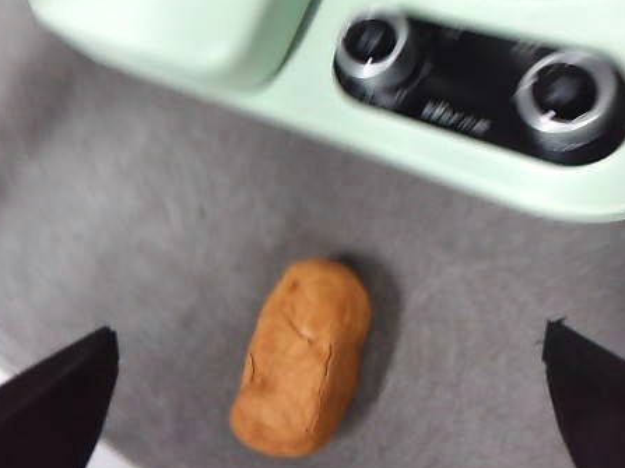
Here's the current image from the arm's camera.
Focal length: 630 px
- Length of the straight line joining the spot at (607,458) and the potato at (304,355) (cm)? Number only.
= 19.5
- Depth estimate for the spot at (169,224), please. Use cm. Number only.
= 39.3
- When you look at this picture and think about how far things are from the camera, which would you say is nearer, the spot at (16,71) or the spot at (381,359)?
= spot at (381,359)
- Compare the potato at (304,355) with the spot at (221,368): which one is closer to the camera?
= potato at (304,355)
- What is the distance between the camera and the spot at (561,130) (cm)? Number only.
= 23.6
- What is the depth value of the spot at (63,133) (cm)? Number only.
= 44.5
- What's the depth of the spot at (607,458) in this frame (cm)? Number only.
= 10.0
